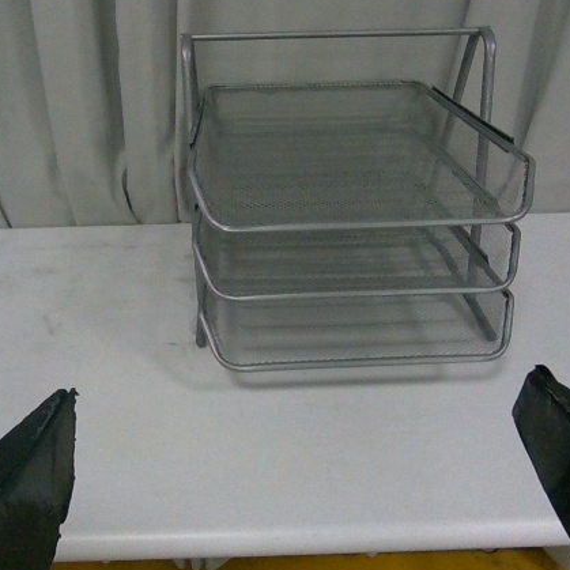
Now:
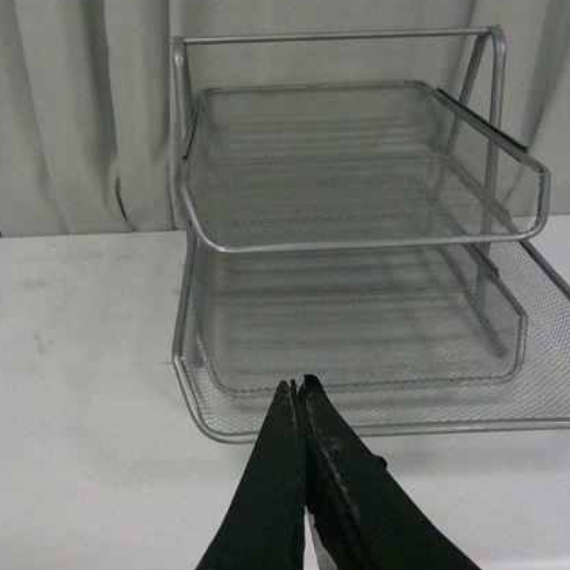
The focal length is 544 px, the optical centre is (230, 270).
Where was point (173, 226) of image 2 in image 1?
[177, 219]
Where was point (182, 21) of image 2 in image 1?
[190, 20]
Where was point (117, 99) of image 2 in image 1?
[126, 95]
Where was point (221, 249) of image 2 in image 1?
[225, 229]
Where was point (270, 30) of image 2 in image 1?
[272, 30]
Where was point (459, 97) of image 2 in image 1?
[452, 94]
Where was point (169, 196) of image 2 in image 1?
[174, 189]
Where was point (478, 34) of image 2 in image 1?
[470, 34]
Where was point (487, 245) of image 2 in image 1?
[478, 231]
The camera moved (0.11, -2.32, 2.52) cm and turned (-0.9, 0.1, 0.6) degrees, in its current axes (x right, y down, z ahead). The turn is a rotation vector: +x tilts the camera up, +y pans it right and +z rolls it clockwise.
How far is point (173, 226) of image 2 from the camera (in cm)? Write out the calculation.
Same point in image 1: (177, 219)
Lens distortion: small
With the camera's turn undone = (177, 219) rotated by (0.9, -0.1, -0.6) degrees = (175, 211)
Parallax in y = 211 - 226 = -15 px
Pixels from centre = 211 - 270 = -59 px
Depth = (focal length * move down - pixels from centre * move ahead) / parallax = (544 * (-2.32) - (-59) * 2.52) / (-15) = (-1262.08 - (-148.68)) / (-15) = -1113.4 / (-15) = 74.2 cm
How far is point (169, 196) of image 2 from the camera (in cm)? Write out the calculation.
Same point in image 1: (174, 189)
Lens distortion: small
With the camera's turn undone = (174, 189) rotated by (0.9, -0.1, -0.6) degrees = (172, 181)
Parallax in y = 181 - 196 = -15 px
Pixels from centre = 181 - 270 = -89 px
Depth = (focal length * move down - pixels from centre * move ahead) / parallax = (544 * (-2.32) - (-89) * 2.52) / (-15) = (-1262.08 - (-224.28)) / (-15) = -1037.8 / (-15) = 69.2 cm
